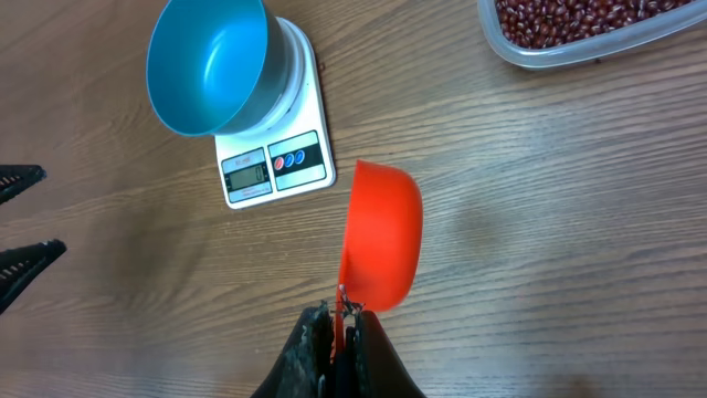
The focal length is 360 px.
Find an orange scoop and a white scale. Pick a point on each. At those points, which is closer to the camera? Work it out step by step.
Orange scoop: pixel (383, 222), depth ≈ 12.3 cm
White scale: pixel (276, 161), depth ≈ 41.4 cm
Comparison: 12.3 < 41.4
Closer: orange scoop
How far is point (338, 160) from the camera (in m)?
0.402
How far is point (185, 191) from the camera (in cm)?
50.3
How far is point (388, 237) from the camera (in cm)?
12.2
